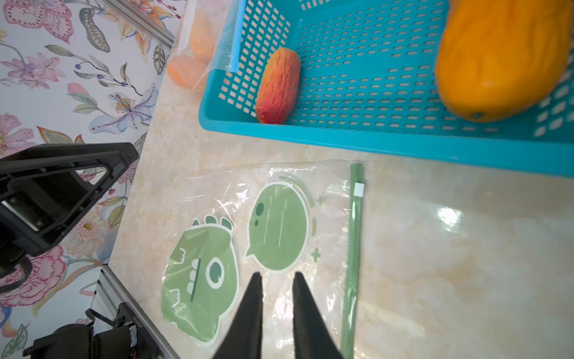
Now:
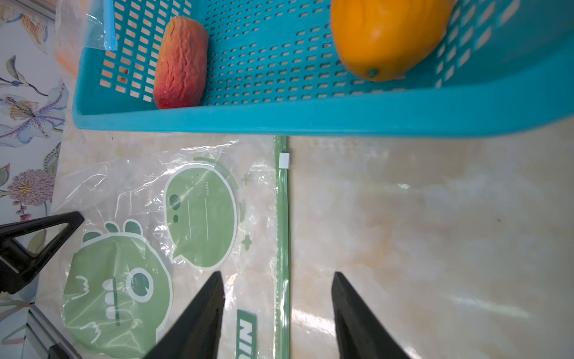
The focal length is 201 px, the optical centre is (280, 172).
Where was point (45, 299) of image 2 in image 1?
[119, 262]
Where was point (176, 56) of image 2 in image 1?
[280, 79]
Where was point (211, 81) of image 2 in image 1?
[298, 101]
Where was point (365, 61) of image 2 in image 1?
[471, 105]
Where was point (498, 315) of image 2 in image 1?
out of view
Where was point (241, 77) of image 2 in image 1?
[328, 101]
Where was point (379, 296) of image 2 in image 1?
[459, 310]
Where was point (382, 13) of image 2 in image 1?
[497, 72]
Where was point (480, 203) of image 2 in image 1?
out of view
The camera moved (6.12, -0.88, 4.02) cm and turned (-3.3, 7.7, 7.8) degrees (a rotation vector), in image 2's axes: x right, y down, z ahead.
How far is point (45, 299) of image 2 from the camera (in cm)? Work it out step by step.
In image 1: (119, 262)
Lens distortion: small, but non-square pixels can throw off triangulation
Estimated depth ~ 45.6 cm
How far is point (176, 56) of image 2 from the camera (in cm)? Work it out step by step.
In image 1: (280, 79)
Lens distortion: small, but non-square pixels can throw off triangulation
Estimated depth ~ 22.1 cm
